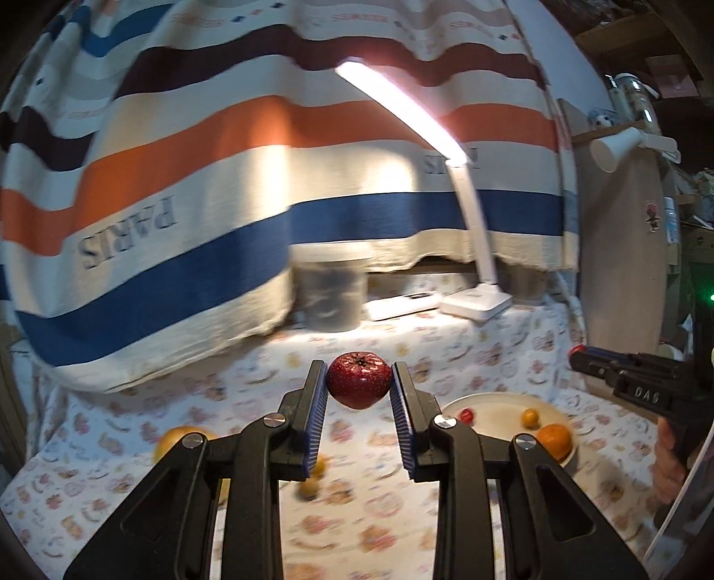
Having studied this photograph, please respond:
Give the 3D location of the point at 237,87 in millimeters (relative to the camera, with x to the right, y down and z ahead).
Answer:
(-131, -235, 217)

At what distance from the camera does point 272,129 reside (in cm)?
24.3

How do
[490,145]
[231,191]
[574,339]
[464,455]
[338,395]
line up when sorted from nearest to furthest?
[464,455] → [338,395] → [231,191] → [490,145] → [574,339]

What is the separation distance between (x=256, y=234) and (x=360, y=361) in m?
0.192

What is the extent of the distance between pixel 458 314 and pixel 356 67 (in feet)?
1.080

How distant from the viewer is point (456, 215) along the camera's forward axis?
419mm

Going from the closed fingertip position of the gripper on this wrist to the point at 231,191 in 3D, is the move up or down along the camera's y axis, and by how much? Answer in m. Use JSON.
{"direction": "up", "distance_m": 0.140}

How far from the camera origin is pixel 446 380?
0.359 m

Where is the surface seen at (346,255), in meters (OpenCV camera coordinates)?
(-0.010, -0.048, 0.303)

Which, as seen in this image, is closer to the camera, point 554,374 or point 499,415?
point 499,415

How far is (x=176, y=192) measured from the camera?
223 millimetres

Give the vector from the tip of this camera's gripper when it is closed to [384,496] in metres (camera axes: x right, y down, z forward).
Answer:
(0.030, 0.167, 0.095)

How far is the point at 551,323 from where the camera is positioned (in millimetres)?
398

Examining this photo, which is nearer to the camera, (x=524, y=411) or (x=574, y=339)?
(x=524, y=411)

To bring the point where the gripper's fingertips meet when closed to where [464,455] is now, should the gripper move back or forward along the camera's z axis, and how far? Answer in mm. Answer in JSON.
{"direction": "back", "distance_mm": 68}

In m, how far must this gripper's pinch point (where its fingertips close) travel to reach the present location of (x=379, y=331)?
0.201

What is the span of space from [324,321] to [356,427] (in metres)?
0.146

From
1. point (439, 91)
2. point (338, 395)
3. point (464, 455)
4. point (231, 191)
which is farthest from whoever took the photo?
point (439, 91)

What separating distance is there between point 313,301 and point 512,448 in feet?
0.926

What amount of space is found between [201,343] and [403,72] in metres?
0.486

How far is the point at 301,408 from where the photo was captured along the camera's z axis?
8.5cm

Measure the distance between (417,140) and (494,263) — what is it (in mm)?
227

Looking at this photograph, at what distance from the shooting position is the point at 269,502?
0.048 metres

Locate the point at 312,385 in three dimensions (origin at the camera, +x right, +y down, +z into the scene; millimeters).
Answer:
(-16, 33, 99)

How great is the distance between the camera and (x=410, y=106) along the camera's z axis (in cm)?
22.5

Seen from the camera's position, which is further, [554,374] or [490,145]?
[554,374]

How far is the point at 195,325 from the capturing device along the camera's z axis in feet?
0.779
